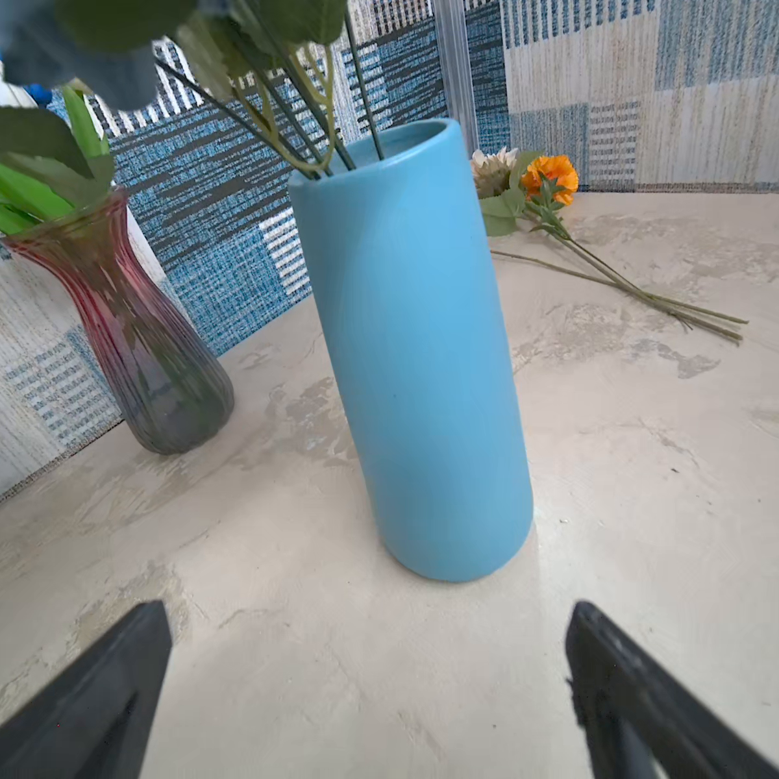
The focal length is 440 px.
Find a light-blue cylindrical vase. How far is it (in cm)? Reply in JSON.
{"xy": [389, 220], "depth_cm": 15.3}
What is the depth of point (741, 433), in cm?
27.6
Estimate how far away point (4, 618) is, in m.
0.34
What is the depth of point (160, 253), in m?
0.54
